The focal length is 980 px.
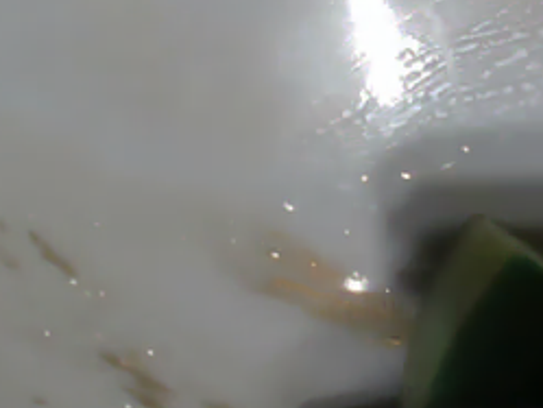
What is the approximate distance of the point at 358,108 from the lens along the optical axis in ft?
0.703

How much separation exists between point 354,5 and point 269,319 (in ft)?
0.234

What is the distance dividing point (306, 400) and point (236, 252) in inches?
1.42

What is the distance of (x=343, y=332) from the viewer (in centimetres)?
21.8

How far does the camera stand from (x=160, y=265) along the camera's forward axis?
224mm

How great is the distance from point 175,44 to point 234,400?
0.079 metres

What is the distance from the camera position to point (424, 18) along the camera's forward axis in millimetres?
210

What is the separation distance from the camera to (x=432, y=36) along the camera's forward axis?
0.210 meters

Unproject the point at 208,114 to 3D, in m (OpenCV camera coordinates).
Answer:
(-0.014, -0.020, 0.220)

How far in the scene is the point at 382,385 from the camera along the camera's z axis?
0.711 ft

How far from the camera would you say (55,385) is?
229 millimetres

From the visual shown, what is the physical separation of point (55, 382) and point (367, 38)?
4.00 inches

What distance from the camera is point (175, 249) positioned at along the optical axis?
8.79 inches

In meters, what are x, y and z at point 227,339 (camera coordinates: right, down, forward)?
(-0.009, 0.030, 0.223)

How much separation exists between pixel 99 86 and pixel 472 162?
0.083 m

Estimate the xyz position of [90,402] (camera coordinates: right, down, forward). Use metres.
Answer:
(-0.039, 0.043, 0.228)

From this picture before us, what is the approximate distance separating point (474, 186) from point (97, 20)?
9.0 cm

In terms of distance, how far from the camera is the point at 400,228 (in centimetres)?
21.4
